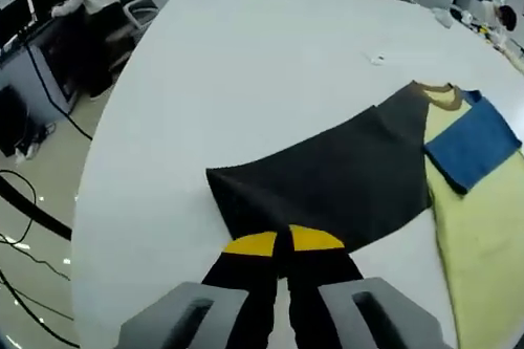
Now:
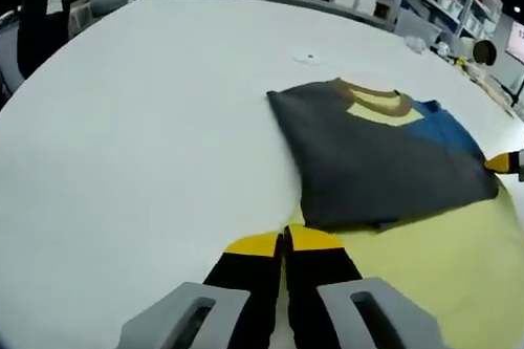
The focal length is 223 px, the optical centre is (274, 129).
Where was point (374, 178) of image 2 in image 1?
[454, 166]
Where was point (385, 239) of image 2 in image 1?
[464, 205]
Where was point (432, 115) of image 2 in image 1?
[477, 105]
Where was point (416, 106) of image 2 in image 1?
[465, 96]
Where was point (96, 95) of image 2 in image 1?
[228, 124]
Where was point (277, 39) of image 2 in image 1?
[347, 38]
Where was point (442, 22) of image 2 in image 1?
out of view
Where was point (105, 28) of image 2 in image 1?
[165, 38]
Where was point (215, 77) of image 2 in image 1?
[329, 91]
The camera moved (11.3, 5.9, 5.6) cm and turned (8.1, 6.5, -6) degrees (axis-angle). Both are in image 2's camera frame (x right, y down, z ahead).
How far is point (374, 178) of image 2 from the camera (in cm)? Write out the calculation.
In image 1: (454, 166)
Lens distortion: too large to triangulate
Estimated depth: about 16.9 cm
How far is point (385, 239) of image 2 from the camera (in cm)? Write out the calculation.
In image 1: (464, 205)
Lens distortion: too large to triangulate
Estimated depth: about 13.0 cm
